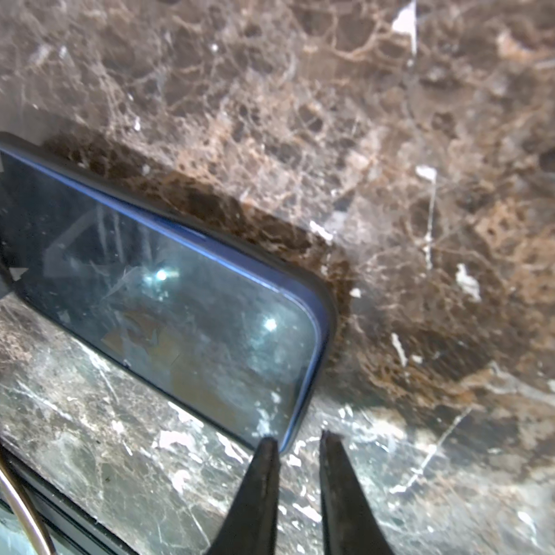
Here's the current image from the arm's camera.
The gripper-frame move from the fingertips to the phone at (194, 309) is 0.033 m left, 0.033 m up and 0.024 m forward.
